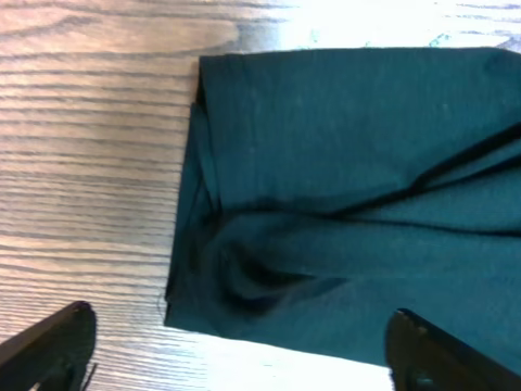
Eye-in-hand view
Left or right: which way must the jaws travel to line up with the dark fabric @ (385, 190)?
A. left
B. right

B

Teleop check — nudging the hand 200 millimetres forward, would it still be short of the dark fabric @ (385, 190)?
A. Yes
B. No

B

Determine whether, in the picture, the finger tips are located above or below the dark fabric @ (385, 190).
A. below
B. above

A

